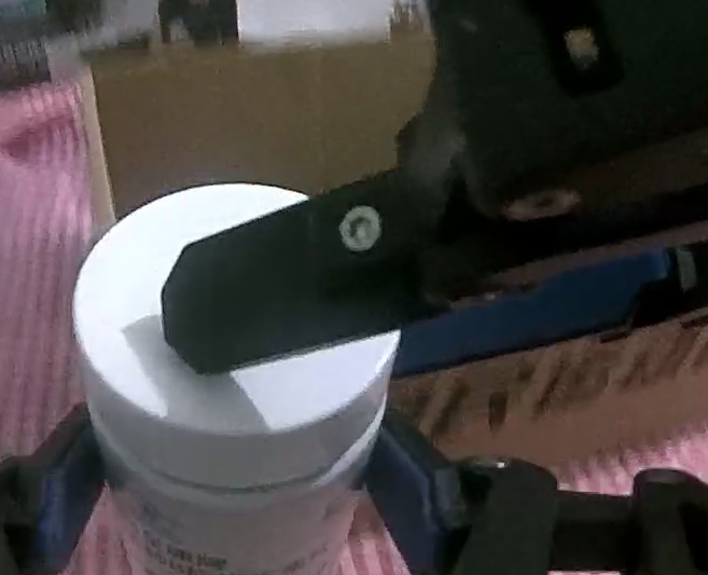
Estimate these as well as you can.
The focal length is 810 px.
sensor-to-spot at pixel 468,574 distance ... 8.1 cm
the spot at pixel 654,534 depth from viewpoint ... 8.5 cm
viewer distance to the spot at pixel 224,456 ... 10.8 cm
